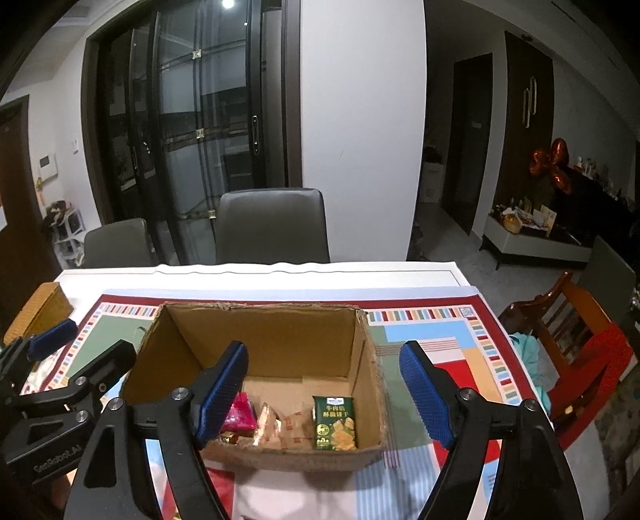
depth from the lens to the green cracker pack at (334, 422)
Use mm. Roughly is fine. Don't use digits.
Two hundred fifty-one millimetres
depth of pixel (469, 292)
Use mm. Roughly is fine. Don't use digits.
Four hundred ninety-eight millimetres
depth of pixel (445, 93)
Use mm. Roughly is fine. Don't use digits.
Two thousand three hundred thirteen millimetres
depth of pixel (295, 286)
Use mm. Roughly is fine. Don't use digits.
Five hundred twenty-five millimetres
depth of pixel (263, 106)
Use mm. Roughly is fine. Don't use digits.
One thousand fourteen millimetres
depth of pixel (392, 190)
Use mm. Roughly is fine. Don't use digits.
One thousand one hundred seventy-one millimetres
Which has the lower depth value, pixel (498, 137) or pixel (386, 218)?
Pixel (386, 218)
